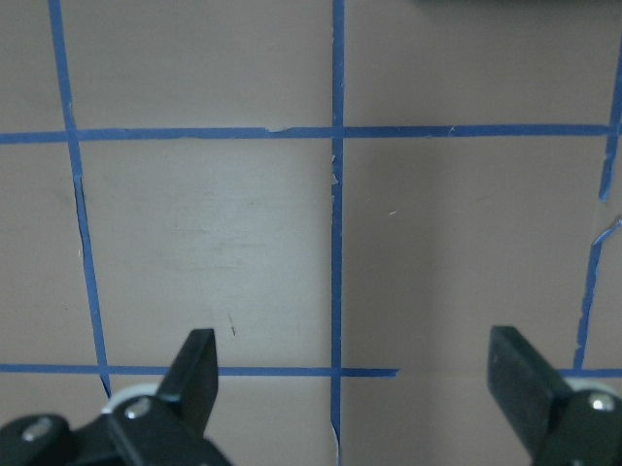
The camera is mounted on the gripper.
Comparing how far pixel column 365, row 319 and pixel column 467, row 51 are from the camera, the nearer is pixel column 467, row 51.
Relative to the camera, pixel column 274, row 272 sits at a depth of 43.1 cm.
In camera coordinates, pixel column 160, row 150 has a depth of 40.6 cm.
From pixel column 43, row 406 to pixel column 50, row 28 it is 37.4 cm.
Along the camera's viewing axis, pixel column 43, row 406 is 47.6 cm out.
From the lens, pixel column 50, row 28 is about 38.4 cm away.
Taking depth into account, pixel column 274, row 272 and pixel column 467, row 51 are 25.7 cm apart.
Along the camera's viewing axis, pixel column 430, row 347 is 44.6 cm out.
